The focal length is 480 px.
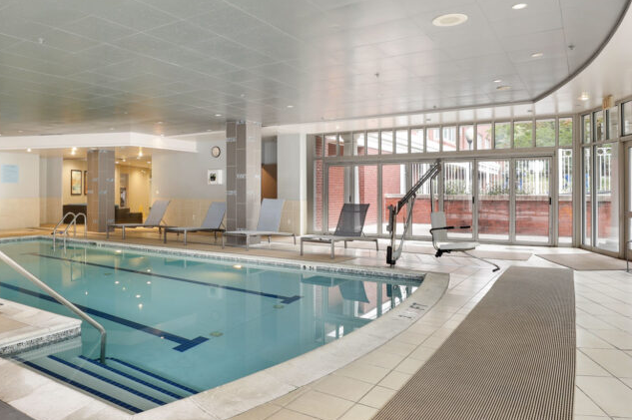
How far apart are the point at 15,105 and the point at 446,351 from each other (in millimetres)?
8804

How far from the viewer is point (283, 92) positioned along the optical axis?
8.08m

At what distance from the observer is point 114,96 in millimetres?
8058

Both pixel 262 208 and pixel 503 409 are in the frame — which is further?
pixel 262 208

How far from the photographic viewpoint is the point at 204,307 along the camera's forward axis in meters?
5.49

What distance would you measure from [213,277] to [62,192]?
11.9 m

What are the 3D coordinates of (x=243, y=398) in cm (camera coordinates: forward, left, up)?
(263, 41, -104)

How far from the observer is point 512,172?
11498 mm

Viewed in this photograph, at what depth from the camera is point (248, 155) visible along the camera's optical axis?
1087 centimetres

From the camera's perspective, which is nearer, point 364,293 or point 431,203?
point 364,293

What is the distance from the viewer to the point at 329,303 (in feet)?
19.1

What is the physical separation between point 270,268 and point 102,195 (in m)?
8.00

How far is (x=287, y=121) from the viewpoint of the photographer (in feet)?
36.7

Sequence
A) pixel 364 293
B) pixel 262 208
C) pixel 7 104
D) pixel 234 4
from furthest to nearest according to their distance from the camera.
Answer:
pixel 262 208 → pixel 7 104 → pixel 364 293 → pixel 234 4

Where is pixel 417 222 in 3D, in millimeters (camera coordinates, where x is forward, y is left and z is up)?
(13159, -2608, -321)

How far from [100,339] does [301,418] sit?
2486mm

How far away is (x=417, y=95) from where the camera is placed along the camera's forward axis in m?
8.54

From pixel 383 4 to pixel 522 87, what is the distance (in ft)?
15.1

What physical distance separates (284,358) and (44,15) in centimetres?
398

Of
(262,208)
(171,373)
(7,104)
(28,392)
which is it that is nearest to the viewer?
(28,392)

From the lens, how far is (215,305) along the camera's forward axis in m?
5.61

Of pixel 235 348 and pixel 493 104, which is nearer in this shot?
pixel 235 348

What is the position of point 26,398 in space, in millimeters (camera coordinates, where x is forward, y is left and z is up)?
(2382, 1541, -1006)
